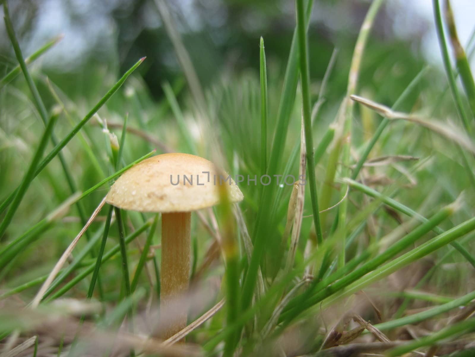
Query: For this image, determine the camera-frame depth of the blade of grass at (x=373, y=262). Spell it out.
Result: Seven centimetres.
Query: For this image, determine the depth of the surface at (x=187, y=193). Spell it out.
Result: Eight centimetres.
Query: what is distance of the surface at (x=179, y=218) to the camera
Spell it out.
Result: Nine centimetres.
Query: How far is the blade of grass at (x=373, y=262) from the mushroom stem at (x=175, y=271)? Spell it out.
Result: Four centimetres.
